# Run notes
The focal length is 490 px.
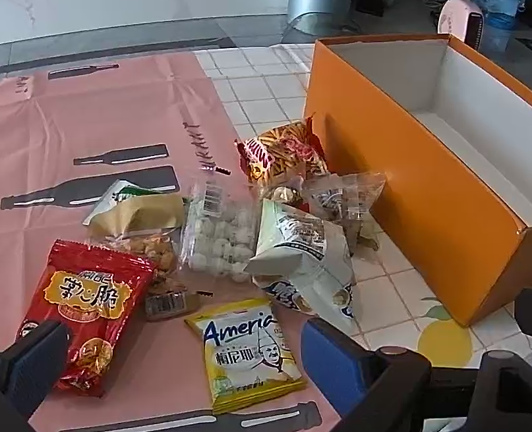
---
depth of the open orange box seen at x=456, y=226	0.374 meters
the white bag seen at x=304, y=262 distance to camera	0.335 meters
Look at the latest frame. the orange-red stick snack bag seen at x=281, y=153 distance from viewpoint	0.464 meters
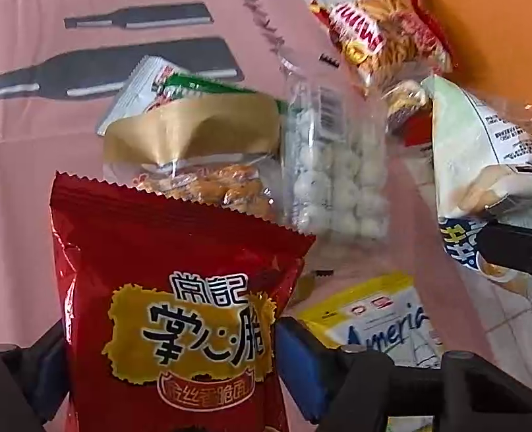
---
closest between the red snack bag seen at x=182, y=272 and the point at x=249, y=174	The red snack bag seen at x=182, y=272
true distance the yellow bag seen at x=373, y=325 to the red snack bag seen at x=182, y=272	0.123 meters
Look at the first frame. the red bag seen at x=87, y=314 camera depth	0.311 meters
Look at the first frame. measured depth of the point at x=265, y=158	0.462 meters
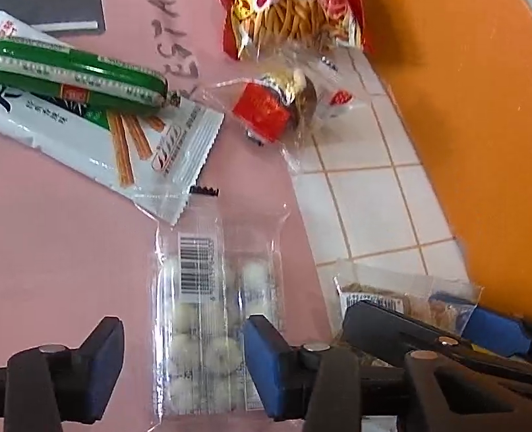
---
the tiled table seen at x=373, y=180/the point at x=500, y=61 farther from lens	The tiled table seen at x=373, y=180
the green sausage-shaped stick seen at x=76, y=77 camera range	0.193 meters
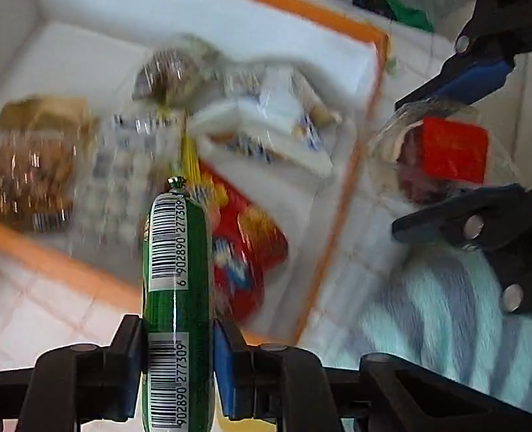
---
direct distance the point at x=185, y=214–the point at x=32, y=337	0.226 meters
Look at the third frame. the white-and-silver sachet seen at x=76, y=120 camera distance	0.207 meters
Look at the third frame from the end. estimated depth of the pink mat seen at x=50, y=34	0.271 meters
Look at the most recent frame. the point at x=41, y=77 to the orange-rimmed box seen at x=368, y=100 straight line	0.268 meters
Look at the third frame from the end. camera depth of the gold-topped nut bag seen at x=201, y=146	0.225 meters
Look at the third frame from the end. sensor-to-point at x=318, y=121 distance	0.232 meters
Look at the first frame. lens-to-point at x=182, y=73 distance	0.635 meters
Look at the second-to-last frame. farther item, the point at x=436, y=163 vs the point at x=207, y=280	The point at x=436, y=163
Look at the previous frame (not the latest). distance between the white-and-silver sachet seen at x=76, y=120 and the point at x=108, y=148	0.020 meters
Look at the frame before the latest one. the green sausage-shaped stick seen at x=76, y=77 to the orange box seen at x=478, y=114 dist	0.205 meters
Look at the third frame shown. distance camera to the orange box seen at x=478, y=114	0.247 meters
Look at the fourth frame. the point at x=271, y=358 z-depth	0.107 meters
